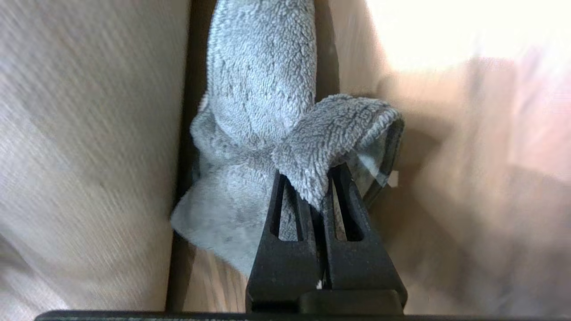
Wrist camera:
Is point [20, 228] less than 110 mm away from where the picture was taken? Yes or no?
no
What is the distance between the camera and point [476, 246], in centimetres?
around 12 cm
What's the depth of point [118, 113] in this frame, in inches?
around 6 in
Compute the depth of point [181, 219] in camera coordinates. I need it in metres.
around 0.19 m
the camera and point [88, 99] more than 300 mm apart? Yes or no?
no
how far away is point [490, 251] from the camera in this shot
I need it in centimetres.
around 11 cm
